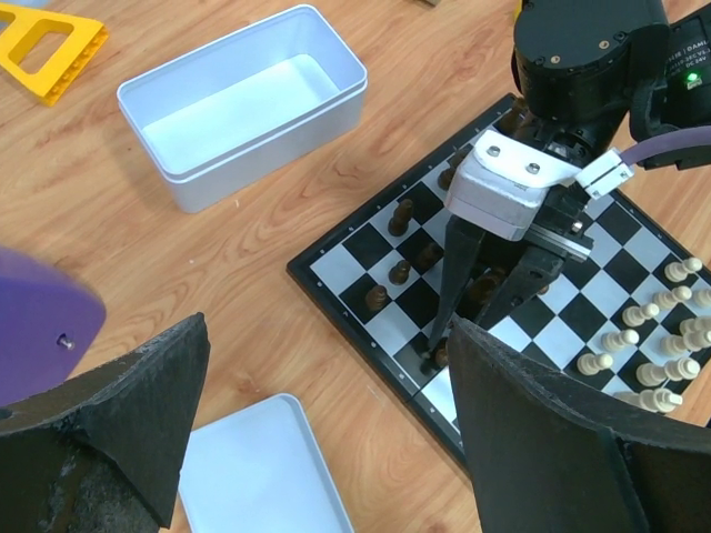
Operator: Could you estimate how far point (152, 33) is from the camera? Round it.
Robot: Looks like 47 cm.
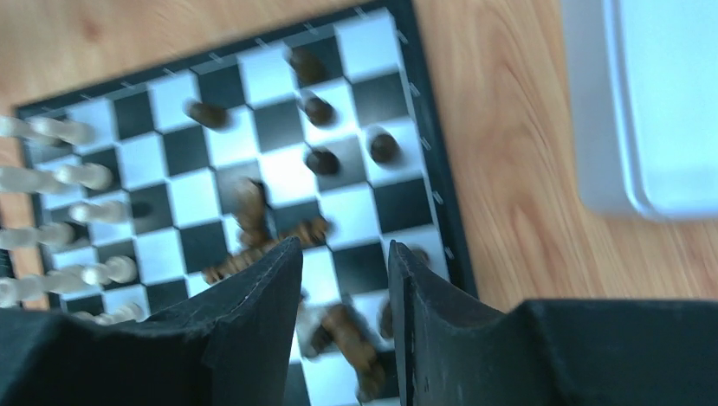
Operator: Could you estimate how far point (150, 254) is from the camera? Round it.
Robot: Looks like 24 cm.
